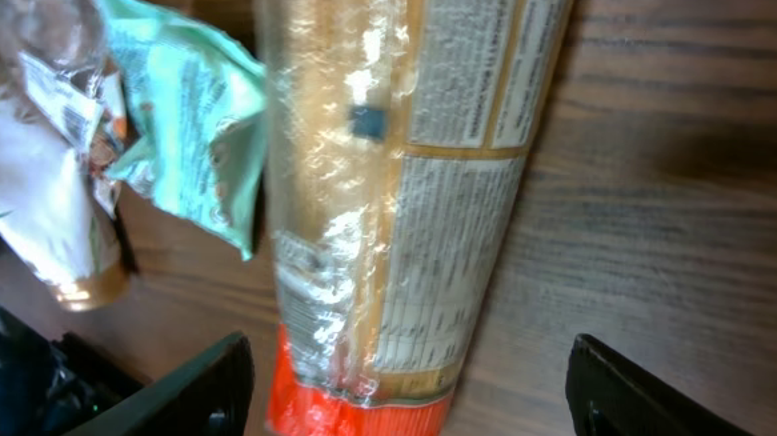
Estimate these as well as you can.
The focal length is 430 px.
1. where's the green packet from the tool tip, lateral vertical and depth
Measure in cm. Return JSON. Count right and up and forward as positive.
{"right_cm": -9.1, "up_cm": 0.9, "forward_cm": 9.7}
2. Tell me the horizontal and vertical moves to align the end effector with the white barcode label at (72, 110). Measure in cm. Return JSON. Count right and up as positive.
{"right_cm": -17.4, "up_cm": 2.1}
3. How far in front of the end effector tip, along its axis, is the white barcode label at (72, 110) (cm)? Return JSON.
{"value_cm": 14.6}
